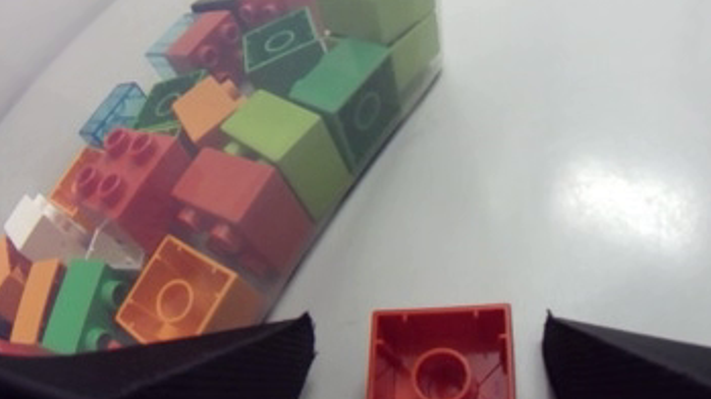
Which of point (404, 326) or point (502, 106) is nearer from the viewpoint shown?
point (404, 326)

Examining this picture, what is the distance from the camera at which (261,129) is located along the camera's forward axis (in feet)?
0.35

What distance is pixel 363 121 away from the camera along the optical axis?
14.5cm

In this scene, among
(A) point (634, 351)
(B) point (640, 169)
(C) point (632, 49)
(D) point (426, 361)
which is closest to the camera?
(A) point (634, 351)

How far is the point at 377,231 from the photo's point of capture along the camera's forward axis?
145 mm

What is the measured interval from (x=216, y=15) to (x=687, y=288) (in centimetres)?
13.5

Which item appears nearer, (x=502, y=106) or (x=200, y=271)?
(x=200, y=271)

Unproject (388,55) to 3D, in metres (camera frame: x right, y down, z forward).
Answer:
(0.010, -0.046, 0.142)

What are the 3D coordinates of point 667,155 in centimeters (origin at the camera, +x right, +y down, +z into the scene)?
(10.1, -1.5, 12.6)

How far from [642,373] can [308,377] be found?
9.1cm

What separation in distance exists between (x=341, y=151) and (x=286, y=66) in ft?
0.13

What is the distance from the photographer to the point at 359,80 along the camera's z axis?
0.13 metres

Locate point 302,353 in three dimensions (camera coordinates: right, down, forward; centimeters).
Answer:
(-1.3, 3.6, 10.5)

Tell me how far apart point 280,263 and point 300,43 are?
0.204ft

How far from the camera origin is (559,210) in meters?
0.13

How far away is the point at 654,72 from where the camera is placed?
0.15m

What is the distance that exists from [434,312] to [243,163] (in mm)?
55

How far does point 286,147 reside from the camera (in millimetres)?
118

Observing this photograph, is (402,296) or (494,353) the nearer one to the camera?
(494,353)

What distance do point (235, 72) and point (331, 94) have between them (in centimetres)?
3.7

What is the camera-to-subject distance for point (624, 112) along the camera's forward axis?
14.1 centimetres

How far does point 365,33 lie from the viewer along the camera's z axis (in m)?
0.13

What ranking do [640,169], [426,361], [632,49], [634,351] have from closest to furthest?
[634,351] → [426,361] → [640,169] → [632,49]
